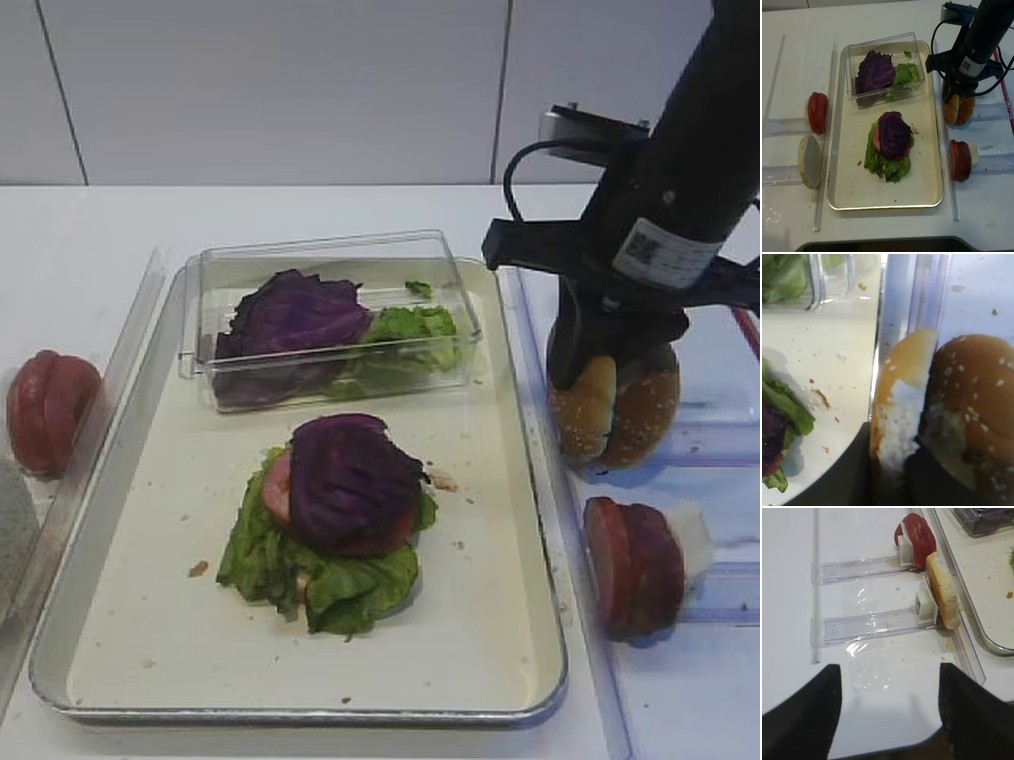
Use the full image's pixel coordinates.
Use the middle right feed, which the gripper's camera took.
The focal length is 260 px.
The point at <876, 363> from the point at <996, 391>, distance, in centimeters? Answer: Close to 10.2 cm.
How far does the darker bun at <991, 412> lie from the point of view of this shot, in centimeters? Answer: It's about 9.2 cm away.
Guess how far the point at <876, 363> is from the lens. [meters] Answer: Roughly 0.182 m from the viewpoint.
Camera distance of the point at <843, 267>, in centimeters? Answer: I'd say 16.3 cm.
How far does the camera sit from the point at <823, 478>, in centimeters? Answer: It's roughly 7.5 cm from the lens.
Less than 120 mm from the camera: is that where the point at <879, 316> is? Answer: nope
